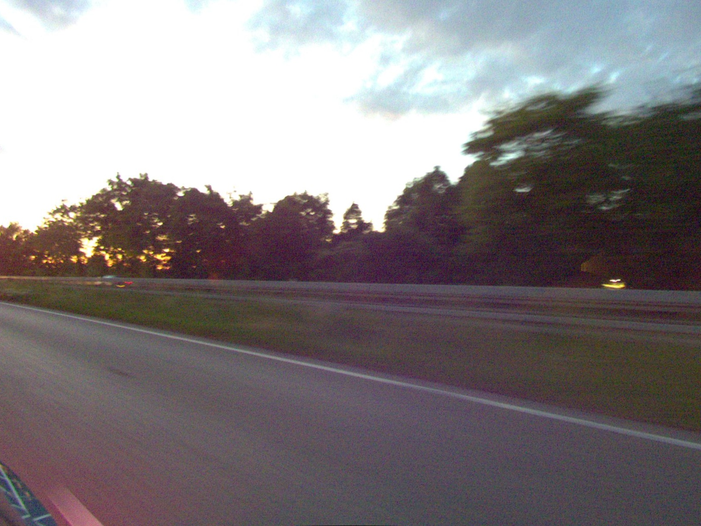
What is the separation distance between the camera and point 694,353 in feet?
15.7

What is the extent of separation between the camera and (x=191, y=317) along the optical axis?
1167 cm

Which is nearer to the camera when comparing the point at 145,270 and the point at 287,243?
the point at 287,243

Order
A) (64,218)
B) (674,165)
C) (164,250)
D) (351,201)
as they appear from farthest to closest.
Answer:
(64,218), (351,201), (164,250), (674,165)

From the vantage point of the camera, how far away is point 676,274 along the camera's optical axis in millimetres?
27722

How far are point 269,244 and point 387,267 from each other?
9801 millimetres

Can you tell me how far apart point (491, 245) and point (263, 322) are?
16.2 meters

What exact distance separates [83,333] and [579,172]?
1853 cm

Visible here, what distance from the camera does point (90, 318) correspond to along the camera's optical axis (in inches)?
534

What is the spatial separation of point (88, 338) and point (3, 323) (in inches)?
211

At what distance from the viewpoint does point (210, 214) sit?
38.0 metres

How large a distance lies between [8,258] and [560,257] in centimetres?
9367

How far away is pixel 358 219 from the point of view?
4280cm

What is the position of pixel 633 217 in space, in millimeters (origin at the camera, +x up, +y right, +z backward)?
(1754, 11143, -17126)

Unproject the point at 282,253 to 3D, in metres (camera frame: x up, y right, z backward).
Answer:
(0.66, -4.96, -32.13)

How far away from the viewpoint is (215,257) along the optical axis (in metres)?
38.0

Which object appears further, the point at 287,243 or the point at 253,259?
the point at 253,259

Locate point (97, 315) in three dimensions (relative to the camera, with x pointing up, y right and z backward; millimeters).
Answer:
(-1610, -7917, -13742)

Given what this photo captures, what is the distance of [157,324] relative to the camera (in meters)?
11.2

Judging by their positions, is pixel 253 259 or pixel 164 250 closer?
pixel 253 259

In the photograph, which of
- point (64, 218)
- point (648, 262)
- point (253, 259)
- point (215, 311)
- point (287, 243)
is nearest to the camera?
point (215, 311)

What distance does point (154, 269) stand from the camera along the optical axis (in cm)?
4608

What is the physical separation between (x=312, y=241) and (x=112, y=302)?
18.7 metres
